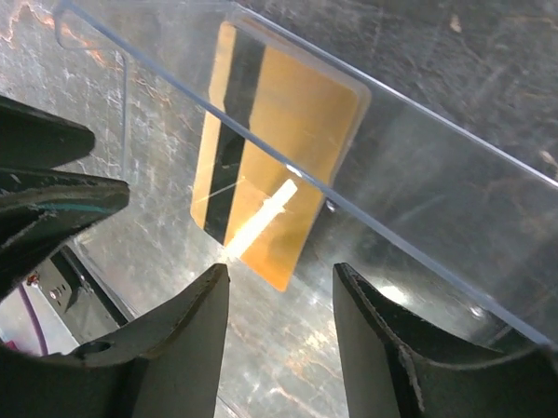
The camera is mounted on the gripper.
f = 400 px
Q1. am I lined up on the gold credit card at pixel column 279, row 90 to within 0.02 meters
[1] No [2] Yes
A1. 1

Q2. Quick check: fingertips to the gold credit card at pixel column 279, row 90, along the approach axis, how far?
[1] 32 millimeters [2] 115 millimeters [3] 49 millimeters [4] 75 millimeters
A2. 3

